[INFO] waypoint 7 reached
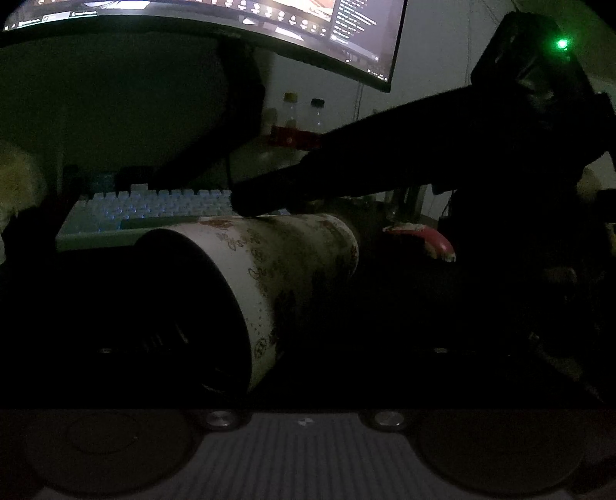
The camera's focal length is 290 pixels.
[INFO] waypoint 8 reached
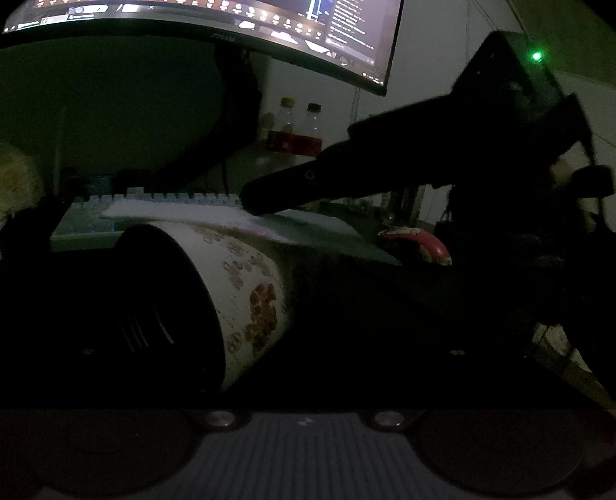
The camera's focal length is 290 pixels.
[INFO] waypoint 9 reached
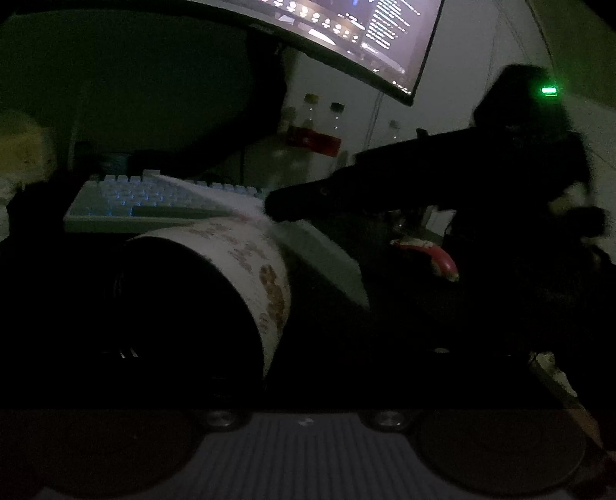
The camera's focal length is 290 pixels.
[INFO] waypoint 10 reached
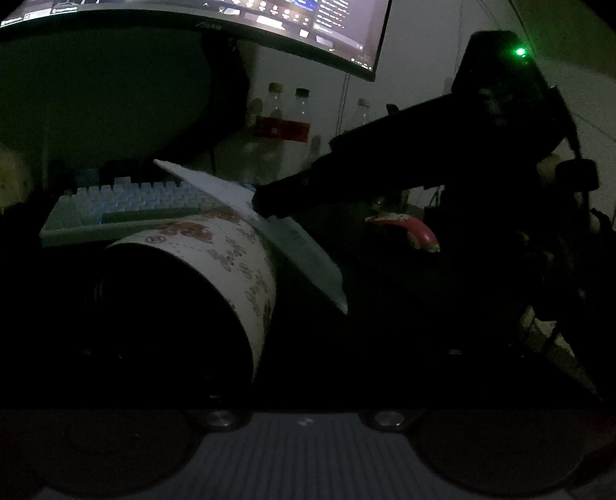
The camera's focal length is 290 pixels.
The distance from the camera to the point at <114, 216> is 25.8cm.
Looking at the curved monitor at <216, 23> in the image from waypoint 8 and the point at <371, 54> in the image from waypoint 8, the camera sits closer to the curved monitor at <216, 23> in the image from waypoint 8.
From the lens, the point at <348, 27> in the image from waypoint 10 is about 32.7cm away.
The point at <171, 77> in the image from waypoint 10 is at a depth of 42.4cm.
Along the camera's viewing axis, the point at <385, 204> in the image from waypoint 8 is 61.1cm out.
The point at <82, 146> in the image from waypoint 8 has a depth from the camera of 39.3cm.
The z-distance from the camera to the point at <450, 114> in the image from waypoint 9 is 80.2cm.
